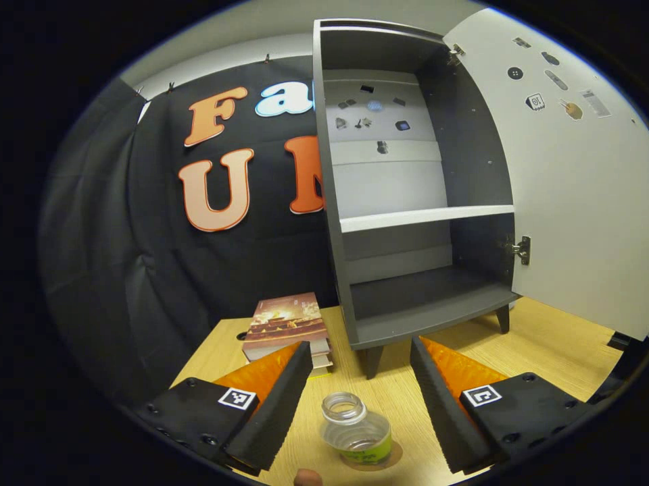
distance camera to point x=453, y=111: 40.6 cm
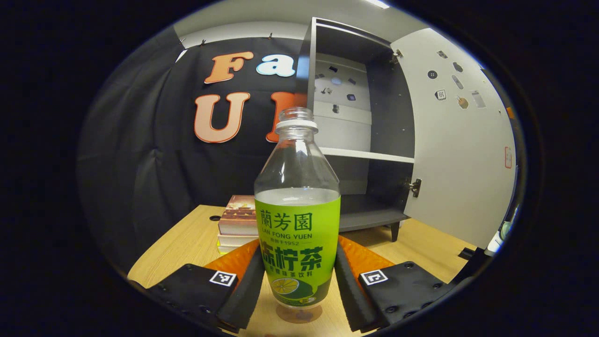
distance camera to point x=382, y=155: 33.7 cm
